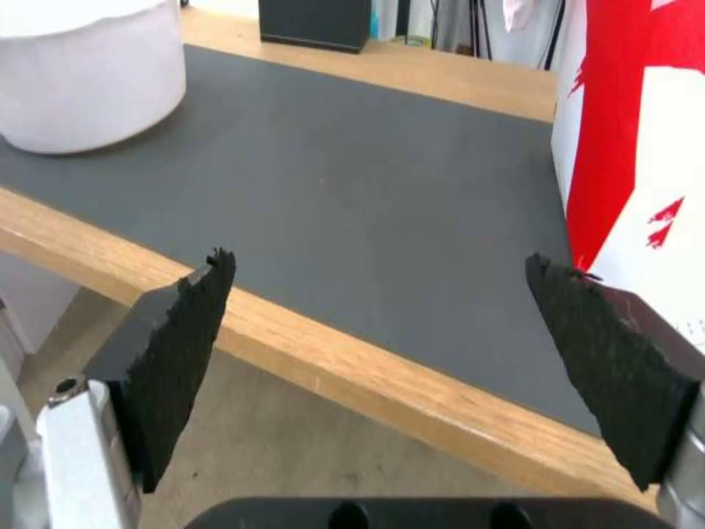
Q: Which one's nearer, the spot near (638, 109) or the surface at (111, 400)?
A: the surface at (111, 400)
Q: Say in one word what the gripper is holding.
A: Nothing
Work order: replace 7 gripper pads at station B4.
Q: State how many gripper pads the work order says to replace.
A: The work order says to replace 7 gripper pads.
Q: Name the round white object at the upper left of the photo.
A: A white bowl or container
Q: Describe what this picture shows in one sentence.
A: An open gripper with rough black finger pads is over a wood-edged grey surface, with a round white container on the left and a red and white package on the right.
